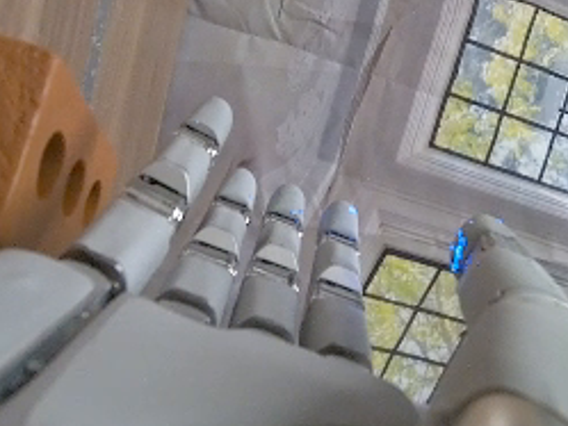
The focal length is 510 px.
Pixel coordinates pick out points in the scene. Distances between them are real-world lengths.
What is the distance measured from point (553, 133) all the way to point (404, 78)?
18.1 cm

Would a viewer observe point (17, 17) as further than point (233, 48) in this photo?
No

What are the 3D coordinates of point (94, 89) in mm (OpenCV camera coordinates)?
(-111, -67, 301)

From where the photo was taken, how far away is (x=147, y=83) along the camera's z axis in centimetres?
42.8

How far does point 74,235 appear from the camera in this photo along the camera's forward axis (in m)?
0.20

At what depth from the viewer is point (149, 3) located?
376mm

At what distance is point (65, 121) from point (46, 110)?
0.58 inches

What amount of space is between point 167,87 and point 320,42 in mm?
167

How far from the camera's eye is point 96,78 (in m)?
0.30

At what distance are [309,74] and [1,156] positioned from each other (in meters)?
0.43

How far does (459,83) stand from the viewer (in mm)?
546

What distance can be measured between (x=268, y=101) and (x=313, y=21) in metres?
0.09

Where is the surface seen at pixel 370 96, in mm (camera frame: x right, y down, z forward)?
(93, -116, 543)

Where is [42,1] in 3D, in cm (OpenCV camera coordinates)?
(-9.9, -8.0, 21.0)

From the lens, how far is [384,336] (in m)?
0.59

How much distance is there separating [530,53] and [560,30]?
0.04 metres

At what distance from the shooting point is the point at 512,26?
54.1 centimetres

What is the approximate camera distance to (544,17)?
54.3 centimetres

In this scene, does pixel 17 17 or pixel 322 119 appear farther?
pixel 322 119

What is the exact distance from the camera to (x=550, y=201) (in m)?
0.58
